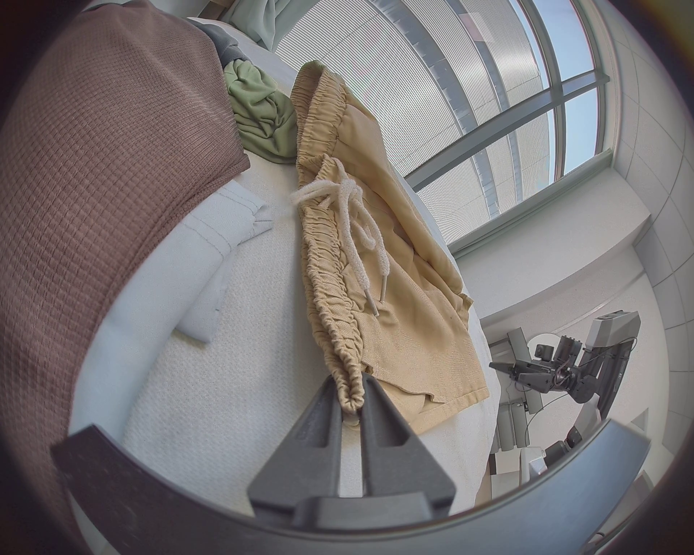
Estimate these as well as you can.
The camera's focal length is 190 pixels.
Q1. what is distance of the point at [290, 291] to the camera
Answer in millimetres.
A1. 102

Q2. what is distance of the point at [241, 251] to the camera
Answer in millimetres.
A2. 89

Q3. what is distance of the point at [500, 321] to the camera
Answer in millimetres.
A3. 1977

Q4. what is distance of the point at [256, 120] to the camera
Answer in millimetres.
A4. 117

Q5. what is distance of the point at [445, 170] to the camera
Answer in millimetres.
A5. 1198

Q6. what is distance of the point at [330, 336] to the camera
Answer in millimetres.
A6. 87

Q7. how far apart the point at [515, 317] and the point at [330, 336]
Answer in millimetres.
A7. 2841

